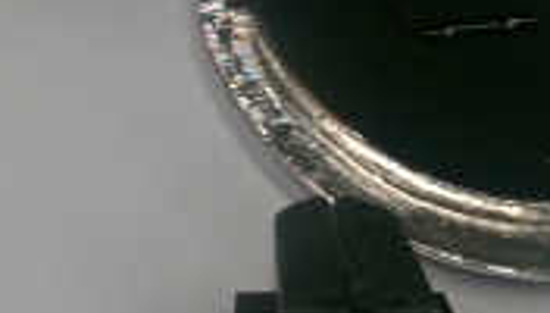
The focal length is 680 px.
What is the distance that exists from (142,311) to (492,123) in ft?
0.262

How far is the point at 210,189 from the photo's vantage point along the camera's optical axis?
0.464ft

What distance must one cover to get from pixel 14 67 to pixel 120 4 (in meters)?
0.033

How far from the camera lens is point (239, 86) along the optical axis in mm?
155

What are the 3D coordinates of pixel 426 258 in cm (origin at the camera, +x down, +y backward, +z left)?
(2.0, -12.9, -2.9)

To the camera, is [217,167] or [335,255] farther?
[217,167]

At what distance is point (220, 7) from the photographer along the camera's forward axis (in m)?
0.171

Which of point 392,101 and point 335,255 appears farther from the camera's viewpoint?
point 392,101

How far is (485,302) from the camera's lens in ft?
0.402

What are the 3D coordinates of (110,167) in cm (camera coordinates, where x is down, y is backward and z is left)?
(0.3, -14.6, 3.5)

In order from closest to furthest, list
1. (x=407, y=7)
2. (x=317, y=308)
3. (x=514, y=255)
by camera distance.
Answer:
(x=317, y=308) → (x=514, y=255) → (x=407, y=7)

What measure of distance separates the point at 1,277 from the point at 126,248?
0.080ft

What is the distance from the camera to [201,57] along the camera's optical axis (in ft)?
0.551

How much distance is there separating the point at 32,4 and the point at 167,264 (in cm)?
9.3

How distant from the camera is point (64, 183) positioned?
14.4 centimetres

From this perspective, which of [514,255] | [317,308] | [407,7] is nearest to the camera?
[317,308]

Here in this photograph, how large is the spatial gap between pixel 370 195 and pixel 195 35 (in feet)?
0.220

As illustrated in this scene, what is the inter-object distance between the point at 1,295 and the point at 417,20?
0.107 metres

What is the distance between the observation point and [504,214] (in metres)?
0.129

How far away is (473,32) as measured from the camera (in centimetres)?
15.8

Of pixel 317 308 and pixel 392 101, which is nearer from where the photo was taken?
pixel 317 308

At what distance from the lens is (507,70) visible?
0.151 meters

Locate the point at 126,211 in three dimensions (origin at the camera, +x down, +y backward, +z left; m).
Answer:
(0.011, -0.138, 0.030)
